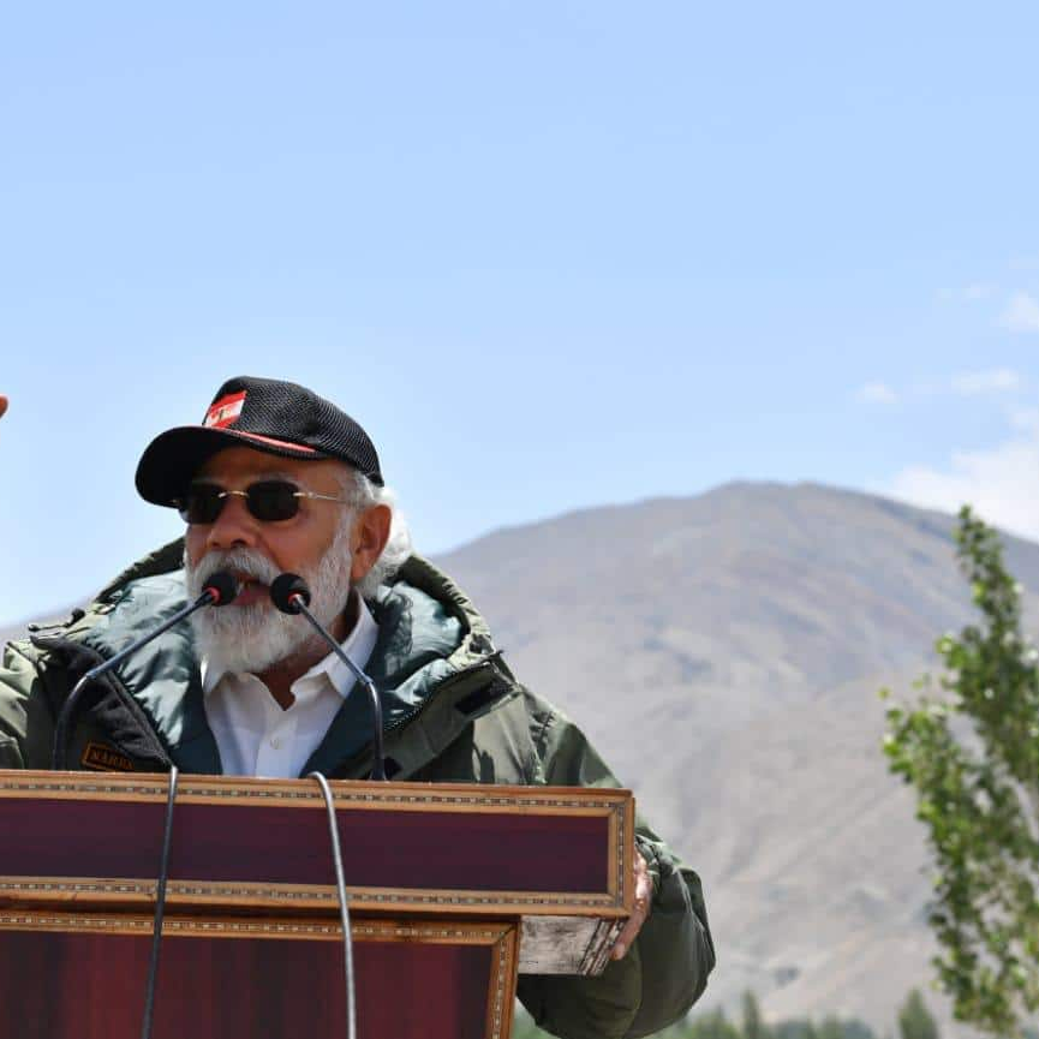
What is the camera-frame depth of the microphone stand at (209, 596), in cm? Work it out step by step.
Edge pixels: (52, 751), (230, 574)
Actual size across the view ~ 33.6 cm
Size in the image = sqrt((230 - 52)**2 + (751 - 574)**2) = 251 px
Focal length ~ 4350 px
Depth = focal length * actual size / size in the image = 4350 * 33.6 / 251 = 582.3 cm
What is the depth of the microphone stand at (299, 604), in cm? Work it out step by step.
Edge pixels: (274, 579), (387, 777)
Actual size across the view ~ 31.4 cm
Size in the image = sqrt((387 - 274)**2 + (777 - 579)**2) = 228 px
Depth = focal length * actual size / size in the image = 4350 * 31.4 / 228 = 599.1 cm
